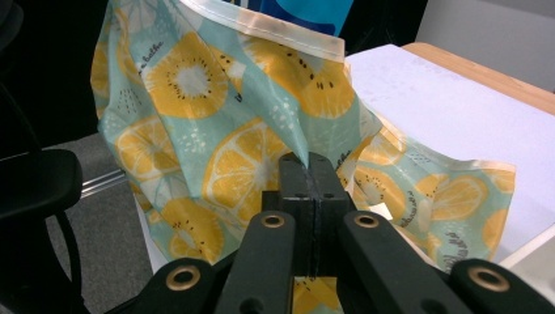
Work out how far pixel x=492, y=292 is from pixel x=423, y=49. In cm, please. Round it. 60 cm
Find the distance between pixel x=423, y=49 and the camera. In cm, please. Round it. 55 cm
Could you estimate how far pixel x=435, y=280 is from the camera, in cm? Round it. 5 cm
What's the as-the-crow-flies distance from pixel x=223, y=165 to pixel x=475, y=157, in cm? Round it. 31 cm
